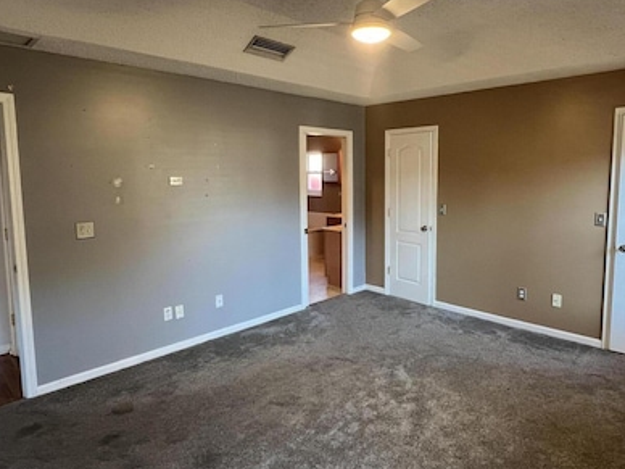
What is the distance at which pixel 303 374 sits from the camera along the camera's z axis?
3571 millimetres

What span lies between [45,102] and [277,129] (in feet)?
7.09

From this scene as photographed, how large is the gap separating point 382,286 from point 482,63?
309 centimetres

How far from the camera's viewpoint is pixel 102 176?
354 centimetres

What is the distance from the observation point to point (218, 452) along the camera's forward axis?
266 centimetres

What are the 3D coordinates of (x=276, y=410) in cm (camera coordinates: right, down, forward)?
(-24, 122, 308)

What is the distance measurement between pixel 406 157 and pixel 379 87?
0.93 m

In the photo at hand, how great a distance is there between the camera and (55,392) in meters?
3.44

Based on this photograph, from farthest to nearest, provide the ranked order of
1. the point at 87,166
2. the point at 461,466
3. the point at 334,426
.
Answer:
the point at 87,166 → the point at 334,426 → the point at 461,466

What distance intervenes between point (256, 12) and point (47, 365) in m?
3.09

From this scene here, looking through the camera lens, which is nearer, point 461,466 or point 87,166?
point 461,466

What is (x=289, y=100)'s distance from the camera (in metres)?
4.74

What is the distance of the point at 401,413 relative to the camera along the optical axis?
296 centimetres

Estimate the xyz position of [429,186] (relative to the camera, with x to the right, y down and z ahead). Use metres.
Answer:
(1.43, -0.59, 4.99)

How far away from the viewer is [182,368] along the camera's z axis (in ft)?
12.4

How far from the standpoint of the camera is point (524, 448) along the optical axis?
2528 mm

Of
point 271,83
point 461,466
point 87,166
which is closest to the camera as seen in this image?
point 461,466

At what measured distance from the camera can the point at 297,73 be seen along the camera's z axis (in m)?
4.13

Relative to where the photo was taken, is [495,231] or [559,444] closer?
[559,444]

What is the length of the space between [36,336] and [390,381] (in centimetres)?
269

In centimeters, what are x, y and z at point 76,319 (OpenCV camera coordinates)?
(-184, 66, 354)

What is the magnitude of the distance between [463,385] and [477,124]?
2725 millimetres

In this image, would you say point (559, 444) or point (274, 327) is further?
point (274, 327)
